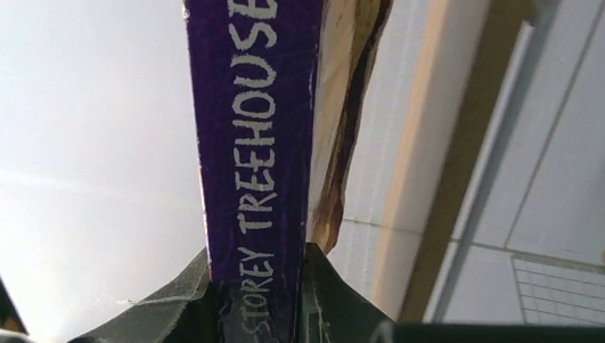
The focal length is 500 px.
<question>Which is closer: the surface at column 457, row 105, the surface at column 583, row 277?
(1) the surface at column 457, row 105 (2) the surface at column 583, row 277</question>
<answer>(1) the surface at column 457, row 105</answer>
<question>What's the length of the vector from the surface at column 457, row 105 to the surface at column 583, row 277?
(1) 30.5 centimetres (2) 18.5 centimetres (3) 11.2 centimetres</question>
<answer>(1) 30.5 centimetres</answer>
<question>Please determine whether the surface at column 595, row 300 is closer to the camera than the surface at column 87, row 178.
(1) No (2) Yes</question>
<answer>(2) Yes</answer>
<question>How far back from the lens is the surface at column 59, row 91?
(1) 53.4 centimetres (2) 24.4 centimetres (3) 11.1 centimetres (4) 116.9 centimetres</question>
<answer>(1) 53.4 centimetres</answer>
<question>What depth would a depth sensor at the camera report for the surface at column 295, row 192?
(1) 9.0 centimetres (2) 5.4 centimetres</question>
<answer>(1) 9.0 centimetres</answer>
<question>Depth estimate for the surface at column 116, row 2, please.
(1) 104.5 centimetres (2) 46.7 centimetres (3) 69.9 centimetres</question>
<answer>(2) 46.7 centimetres</answer>
<question>What is the direct line distance between the surface at column 295, row 192 and the surface at column 116, row 2?
(1) 44.6 centimetres (2) 9.4 centimetres (3) 97.5 centimetres (4) 20.4 centimetres</question>
<answer>(1) 44.6 centimetres</answer>
